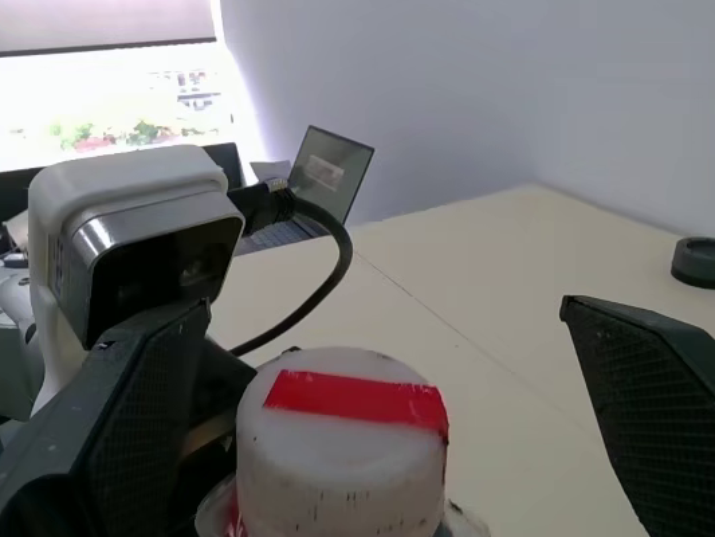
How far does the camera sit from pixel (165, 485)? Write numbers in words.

Eight centimetres.

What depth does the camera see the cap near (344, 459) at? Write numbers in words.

Eight centimetres.

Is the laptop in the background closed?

No, the laptop in the background is open.

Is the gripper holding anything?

No

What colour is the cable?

Black

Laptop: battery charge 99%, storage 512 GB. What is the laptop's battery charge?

The laptop's battery charge is 99%.

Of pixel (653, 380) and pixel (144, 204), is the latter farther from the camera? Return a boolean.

True

